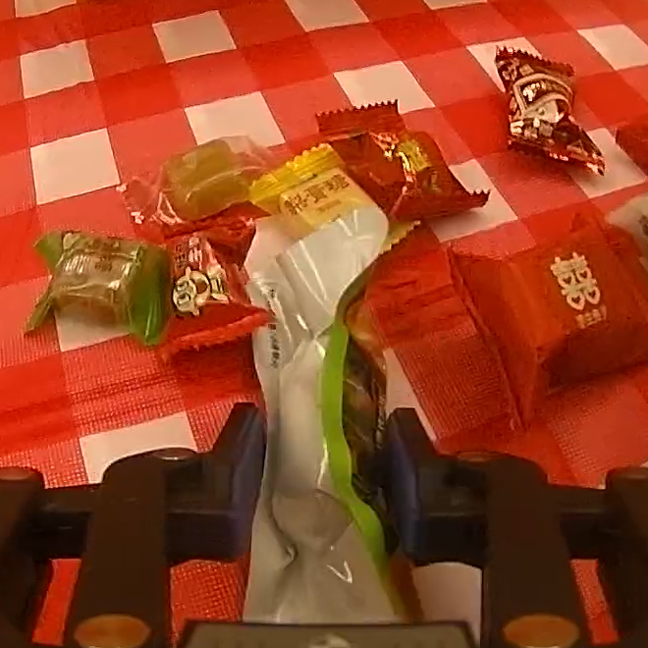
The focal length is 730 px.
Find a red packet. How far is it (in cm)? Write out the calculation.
Pixel: (398, 163)
Endpoints: (368, 194), (426, 133)
Size in the image = √((426 - 368)² + (194 - 133)²) = 84 px
Actual size ≈ 2.6 cm
Distance from the camera = focal length × actual size / size in the image = 730 × 2.6 / 84 = 22.6 cm
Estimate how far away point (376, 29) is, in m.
0.278
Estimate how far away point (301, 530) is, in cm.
12.4
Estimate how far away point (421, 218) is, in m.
0.209
